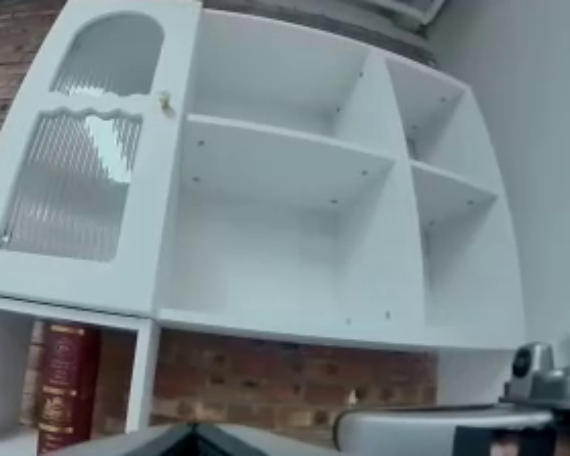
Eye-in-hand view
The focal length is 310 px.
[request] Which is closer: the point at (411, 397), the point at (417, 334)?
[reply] the point at (417, 334)
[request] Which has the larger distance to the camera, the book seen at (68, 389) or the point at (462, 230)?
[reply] the point at (462, 230)
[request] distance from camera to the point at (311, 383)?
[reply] 69.0 cm
